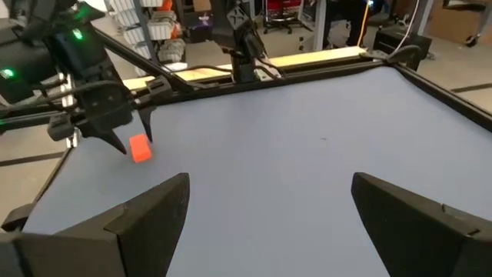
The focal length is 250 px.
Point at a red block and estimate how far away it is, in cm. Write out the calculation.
Position in the image: (139, 148)
Edge pixels: (131, 151), (149, 145)
Span in the image = √((149 − 131)² + (151 − 145)²) = 19 px
Real span ≈ 3.1 cm
Distance = focal length × real span / span in the image = 250 × 3.1 / 19 = 40.8 cm
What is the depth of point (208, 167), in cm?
39.1
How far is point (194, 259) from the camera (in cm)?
27.7
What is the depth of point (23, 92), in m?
0.286
